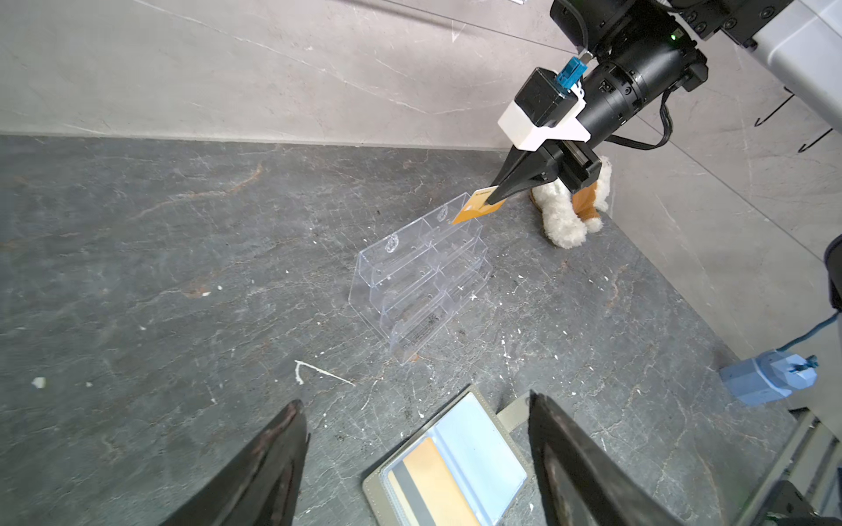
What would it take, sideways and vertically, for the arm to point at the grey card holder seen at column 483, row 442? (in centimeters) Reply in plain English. About 6.9 centimetres to the right and 23.2 centimetres down.
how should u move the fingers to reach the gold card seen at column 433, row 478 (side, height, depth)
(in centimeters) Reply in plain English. It's 1.3 centimetres to the right, 22.8 centimetres down and 10.1 centimetres forward.
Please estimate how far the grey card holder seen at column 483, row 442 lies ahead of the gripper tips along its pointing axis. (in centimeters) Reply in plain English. 13.7 centimetres or so.
